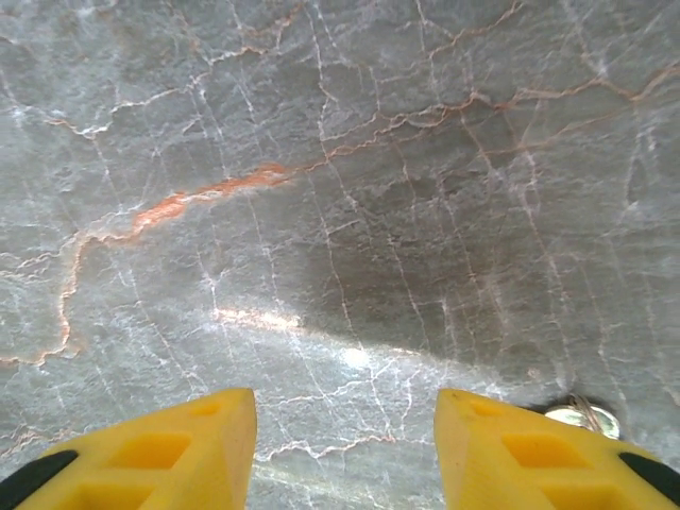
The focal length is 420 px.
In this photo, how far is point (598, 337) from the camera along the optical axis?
0.333 feet

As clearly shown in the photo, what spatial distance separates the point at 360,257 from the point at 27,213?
0.366 feet

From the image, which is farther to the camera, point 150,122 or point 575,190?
point 150,122

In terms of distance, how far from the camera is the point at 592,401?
10.6cm

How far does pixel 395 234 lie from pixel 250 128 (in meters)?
0.048

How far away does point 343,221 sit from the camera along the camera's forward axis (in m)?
0.110

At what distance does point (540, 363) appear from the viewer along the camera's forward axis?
10.7 centimetres

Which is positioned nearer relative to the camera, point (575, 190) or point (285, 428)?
point (575, 190)

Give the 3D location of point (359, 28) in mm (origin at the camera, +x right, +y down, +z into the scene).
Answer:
(4, -53, 98)

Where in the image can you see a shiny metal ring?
[582,414]

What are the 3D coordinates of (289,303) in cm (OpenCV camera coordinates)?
(-1.6, 1.5, 12.0)

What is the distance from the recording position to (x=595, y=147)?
92 millimetres

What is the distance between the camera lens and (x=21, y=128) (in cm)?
12.7

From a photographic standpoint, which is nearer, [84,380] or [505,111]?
[505,111]

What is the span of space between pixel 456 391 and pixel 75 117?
0.129 meters

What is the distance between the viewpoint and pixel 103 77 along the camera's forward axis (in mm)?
116

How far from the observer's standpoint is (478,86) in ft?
0.311

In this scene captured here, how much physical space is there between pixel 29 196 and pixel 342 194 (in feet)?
0.341
